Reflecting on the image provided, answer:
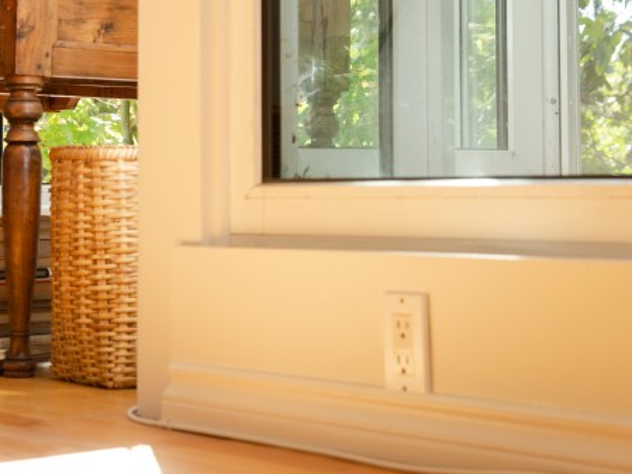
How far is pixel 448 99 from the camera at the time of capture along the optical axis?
189 centimetres

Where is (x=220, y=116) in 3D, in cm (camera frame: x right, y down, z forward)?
(-13, -16, 197)

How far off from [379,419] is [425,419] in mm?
64

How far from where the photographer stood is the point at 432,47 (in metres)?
1.93

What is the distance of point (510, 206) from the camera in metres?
1.66

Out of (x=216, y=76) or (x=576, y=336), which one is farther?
(x=216, y=76)

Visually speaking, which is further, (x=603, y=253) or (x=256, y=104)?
(x=256, y=104)

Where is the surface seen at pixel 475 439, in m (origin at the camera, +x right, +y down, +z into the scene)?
(0.17, 0.21, 1.64)

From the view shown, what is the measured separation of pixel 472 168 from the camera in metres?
1.79

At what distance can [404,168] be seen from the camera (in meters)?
1.85

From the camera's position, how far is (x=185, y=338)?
1.97m

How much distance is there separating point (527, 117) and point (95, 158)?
2.68 ft

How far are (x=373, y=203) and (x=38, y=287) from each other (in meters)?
1.00

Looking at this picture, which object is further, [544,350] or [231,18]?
[231,18]

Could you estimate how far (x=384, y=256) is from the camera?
5.65ft

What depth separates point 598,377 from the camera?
1.53 m

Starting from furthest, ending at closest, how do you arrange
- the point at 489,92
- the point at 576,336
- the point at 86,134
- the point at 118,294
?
the point at 86,134
the point at 118,294
the point at 489,92
the point at 576,336

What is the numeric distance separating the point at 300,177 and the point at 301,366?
0.25 m

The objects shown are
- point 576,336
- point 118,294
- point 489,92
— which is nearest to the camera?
point 576,336

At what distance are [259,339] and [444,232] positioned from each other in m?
0.28

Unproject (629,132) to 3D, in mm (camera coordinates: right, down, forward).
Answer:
(327, -111, 1624)

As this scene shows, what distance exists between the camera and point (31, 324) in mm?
2555

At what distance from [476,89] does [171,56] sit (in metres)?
0.41
